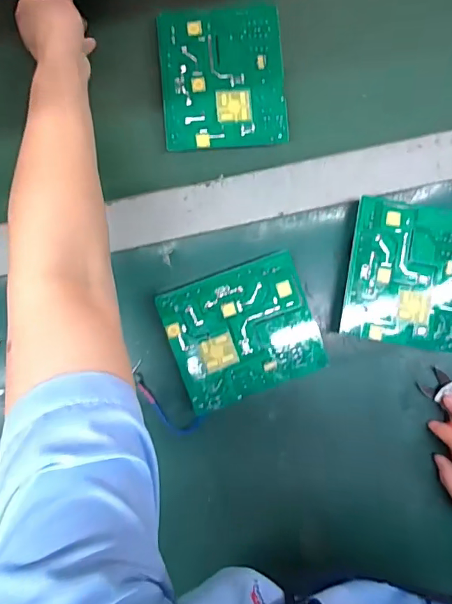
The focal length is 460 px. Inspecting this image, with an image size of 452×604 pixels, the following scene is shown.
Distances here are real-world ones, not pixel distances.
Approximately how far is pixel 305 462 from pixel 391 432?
3.53 inches

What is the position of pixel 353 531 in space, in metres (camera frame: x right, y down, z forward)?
(0.125, 0.224, 0.452)

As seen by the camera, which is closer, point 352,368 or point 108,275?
point 108,275

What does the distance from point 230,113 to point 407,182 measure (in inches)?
7.29

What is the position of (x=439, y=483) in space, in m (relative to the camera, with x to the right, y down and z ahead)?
(0.205, 0.174, 0.440)

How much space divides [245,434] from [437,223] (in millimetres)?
272

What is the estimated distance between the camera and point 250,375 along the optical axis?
42.2cm

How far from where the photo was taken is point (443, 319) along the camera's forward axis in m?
0.42

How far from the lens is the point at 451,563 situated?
433 millimetres

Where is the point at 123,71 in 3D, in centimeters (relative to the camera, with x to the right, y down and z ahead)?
(-10.0, -22.5, 44.8)

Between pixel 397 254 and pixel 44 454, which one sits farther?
pixel 397 254

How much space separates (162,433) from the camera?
438 millimetres

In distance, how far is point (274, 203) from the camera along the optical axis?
44.6 centimetres

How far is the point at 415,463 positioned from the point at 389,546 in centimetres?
8.3

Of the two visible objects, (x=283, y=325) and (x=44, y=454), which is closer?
(x=44, y=454)

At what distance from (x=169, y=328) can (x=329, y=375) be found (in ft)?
0.54

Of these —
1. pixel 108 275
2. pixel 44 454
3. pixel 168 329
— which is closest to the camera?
pixel 44 454

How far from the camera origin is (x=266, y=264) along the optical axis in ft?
1.40

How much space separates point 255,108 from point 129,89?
12.5cm

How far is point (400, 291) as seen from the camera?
42.3cm

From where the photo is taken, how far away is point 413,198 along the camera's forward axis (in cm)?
44.6

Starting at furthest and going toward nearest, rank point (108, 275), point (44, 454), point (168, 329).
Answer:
point (168, 329) → point (108, 275) → point (44, 454)

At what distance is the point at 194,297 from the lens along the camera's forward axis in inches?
16.70
